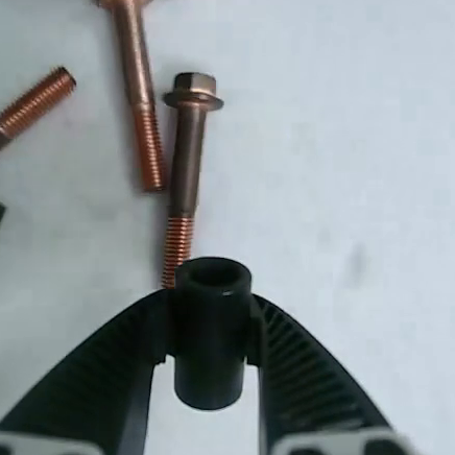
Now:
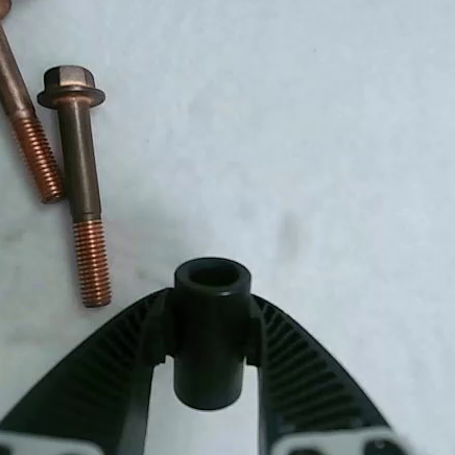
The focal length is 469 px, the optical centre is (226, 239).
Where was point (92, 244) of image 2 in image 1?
[182, 240]
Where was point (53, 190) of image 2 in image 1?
[156, 183]
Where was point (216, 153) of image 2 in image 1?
[308, 181]
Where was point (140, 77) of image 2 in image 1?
[254, 94]
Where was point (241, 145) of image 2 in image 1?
[332, 178]
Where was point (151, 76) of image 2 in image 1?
[264, 96]
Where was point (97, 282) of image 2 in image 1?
hidden
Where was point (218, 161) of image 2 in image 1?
[308, 188]
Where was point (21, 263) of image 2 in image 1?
[110, 242]
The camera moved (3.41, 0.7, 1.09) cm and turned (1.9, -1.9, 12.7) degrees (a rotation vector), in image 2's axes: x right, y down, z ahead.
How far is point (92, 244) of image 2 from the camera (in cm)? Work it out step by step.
In image 1: (182, 240)
Lens distortion: small
With the camera's turn undone = (182, 240) rotated by (-1.9, 1.9, -12.7) degrees = (200, 263)
Shift in x = 200 − 92 = 108 px
Pixels from centre = 200 − 226 = -26 px
Depth = (focal length × move right − pixels from centre × move ahead) / shift = (469 × 3.41 − (-26) × 1.09) / 108 = (1599.29 − (-28.34)) / 108 = 1627.63 / 108 = 15.1 cm
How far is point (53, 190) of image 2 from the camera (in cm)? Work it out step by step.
In image 1: (156, 183)
Lens distortion: small
With the camera's turn undone = (156, 183) rotated by (-1.9, 1.9, -12.7) degrees = (163, 214)
Shift in x = 163 − 53 = 110 px
Pixels from centre = 163 − 226 = -63 px
Depth = (focal length × move right − pixels from centre × move ahead) / shift = (469 × 3.41 − (-63) × 1.09) / 110 = (1599.29 − (-68.67)) / 110 = 1667.96 / 110 = 15.2 cm
